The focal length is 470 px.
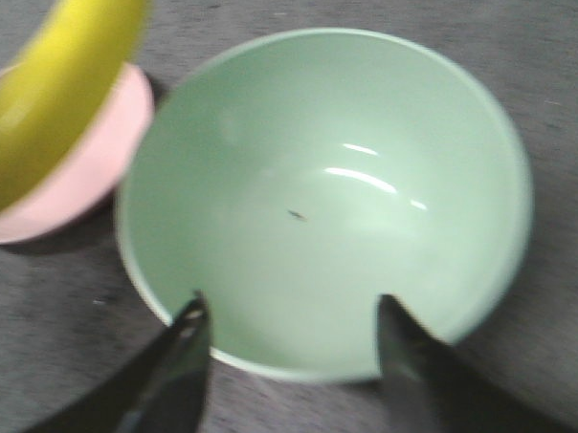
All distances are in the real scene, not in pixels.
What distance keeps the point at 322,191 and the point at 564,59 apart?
0.213 metres

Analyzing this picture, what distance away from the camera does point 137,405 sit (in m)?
0.072

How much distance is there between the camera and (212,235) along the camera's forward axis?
297mm

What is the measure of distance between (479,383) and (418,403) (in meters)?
0.011

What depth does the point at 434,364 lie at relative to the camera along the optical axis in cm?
8.1

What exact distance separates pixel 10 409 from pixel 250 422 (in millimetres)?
154

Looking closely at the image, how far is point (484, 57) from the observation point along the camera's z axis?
1.200ft

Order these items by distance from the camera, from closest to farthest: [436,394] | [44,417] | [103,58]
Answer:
1. [436,394]
2. [103,58]
3. [44,417]

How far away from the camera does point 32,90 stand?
207 mm

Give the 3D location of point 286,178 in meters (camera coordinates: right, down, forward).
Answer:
(-0.002, -0.026, 0.321)

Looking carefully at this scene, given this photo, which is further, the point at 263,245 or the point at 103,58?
the point at 263,245

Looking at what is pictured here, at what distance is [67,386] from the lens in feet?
0.969

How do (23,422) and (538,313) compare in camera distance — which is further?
(23,422)

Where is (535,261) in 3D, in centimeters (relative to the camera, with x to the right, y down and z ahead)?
(14.6, 2.7, 28.1)

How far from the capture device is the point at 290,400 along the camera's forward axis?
0.266 metres

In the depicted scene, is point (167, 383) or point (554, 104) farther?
point (554, 104)

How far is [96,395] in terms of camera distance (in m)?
0.075

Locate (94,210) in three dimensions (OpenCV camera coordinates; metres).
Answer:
(-0.145, -0.004, 0.351)

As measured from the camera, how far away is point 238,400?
0.892ft

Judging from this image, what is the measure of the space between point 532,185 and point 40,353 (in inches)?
13.27

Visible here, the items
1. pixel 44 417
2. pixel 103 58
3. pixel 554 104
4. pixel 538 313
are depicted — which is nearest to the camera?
pixel 103 58

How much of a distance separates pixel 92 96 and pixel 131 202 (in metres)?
0.059

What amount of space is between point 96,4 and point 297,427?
0.772ft
